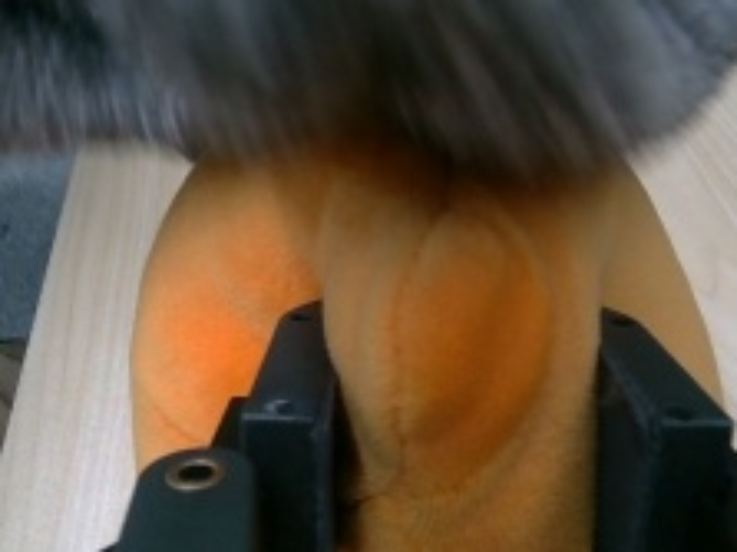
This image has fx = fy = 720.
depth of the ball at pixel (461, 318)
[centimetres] around 7.9 cm
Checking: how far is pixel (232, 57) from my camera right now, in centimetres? around 8.1 cm
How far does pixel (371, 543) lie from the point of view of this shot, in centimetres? around 8.5 cm
